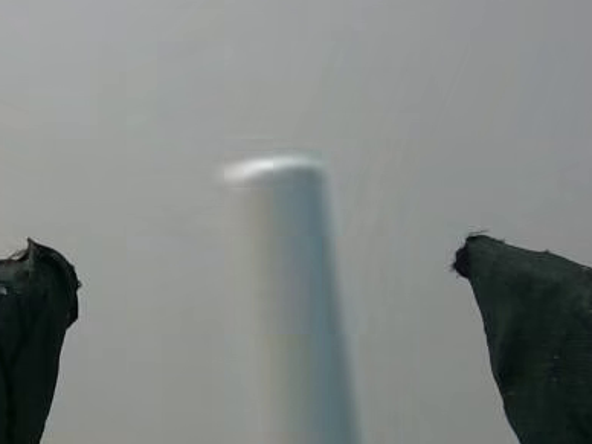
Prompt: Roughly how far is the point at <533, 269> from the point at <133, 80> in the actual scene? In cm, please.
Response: 25.7 cm

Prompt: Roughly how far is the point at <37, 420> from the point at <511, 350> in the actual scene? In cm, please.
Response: 6.7 cm

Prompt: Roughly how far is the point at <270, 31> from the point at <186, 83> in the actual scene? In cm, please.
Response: 4.8 cm

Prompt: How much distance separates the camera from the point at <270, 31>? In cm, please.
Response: 30.1 cm

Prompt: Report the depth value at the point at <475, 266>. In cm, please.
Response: 10.0 cm

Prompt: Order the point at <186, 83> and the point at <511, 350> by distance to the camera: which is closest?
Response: the point at <511, 350>

